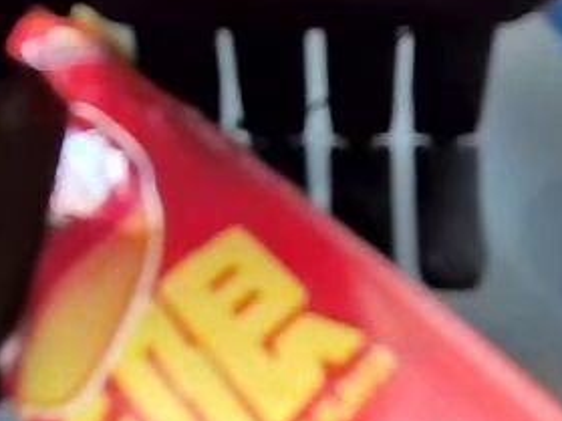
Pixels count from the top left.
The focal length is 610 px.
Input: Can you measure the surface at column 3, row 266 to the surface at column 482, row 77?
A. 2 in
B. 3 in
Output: B
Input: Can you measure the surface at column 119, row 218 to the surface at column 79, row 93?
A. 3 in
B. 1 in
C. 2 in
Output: B
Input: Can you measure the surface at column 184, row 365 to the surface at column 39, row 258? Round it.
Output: 1 in.
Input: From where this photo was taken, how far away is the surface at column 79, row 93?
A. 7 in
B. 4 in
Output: B
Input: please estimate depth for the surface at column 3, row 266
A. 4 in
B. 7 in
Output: A
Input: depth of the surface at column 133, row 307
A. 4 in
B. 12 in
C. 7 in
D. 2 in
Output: A
